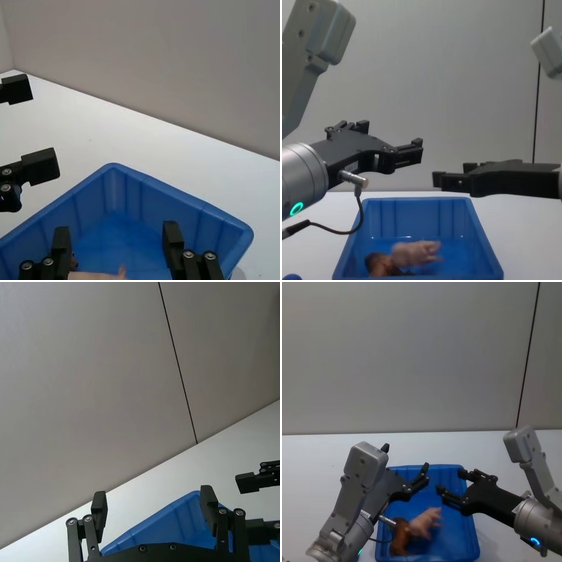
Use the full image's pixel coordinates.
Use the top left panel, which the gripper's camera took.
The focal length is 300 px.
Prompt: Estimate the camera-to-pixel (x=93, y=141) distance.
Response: 21.0 inches.

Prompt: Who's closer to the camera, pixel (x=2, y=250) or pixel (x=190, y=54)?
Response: Pixel (x=2, y=250).

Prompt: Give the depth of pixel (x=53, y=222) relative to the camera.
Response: 11.9 inches.

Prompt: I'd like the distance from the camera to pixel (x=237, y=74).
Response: 18.9 inches.

